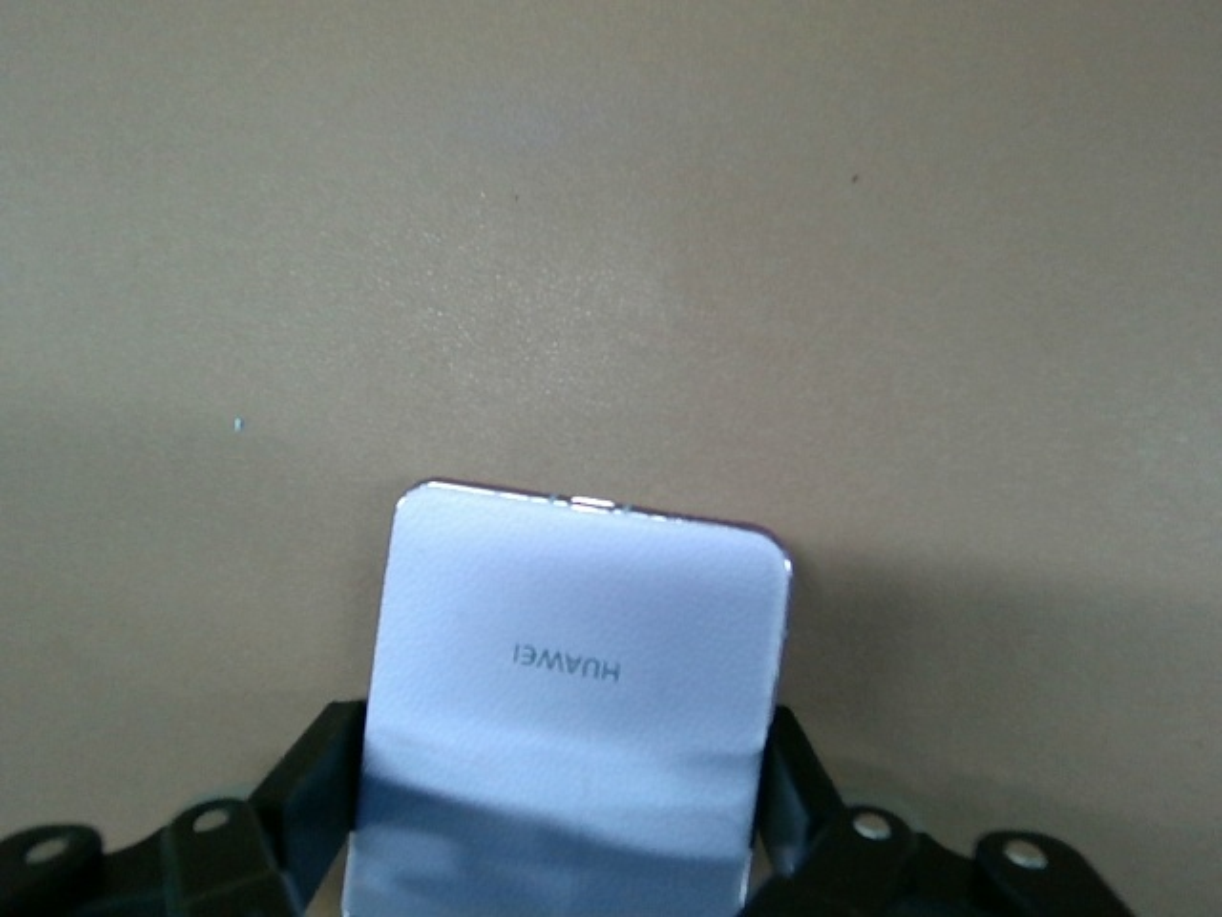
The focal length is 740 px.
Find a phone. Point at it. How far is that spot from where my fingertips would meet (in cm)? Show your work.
Where the fingertips would meet: pixel (567, 730), depth ≈ 16.4 cm
Phone: pixel (579, 648), depth ≈ 13.2 cm
Forward = object depth − fingertip depth = 13.2 − 16.4 = -3.2 cm
Right of the fingertips ≈ 0.4 cm
Down from the fingertips ≈ -2.6 cm
Distance = √(forward² + right² + down²) = √((-3.2)² + 0.4² + (-2.6)²) = 4.1 cm
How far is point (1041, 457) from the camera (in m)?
0.14
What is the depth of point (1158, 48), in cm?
14.4
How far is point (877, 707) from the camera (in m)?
0.15
